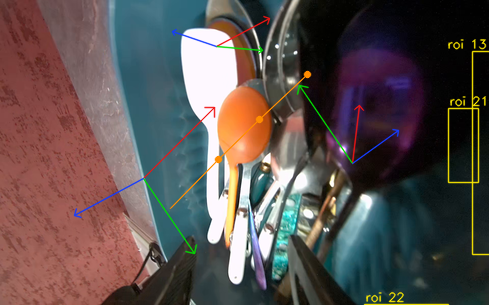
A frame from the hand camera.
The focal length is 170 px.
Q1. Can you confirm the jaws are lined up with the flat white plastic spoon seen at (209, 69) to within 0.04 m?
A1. No

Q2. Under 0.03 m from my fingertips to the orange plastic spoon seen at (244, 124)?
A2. No

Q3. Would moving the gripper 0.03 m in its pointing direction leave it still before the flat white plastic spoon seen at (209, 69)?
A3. Yes

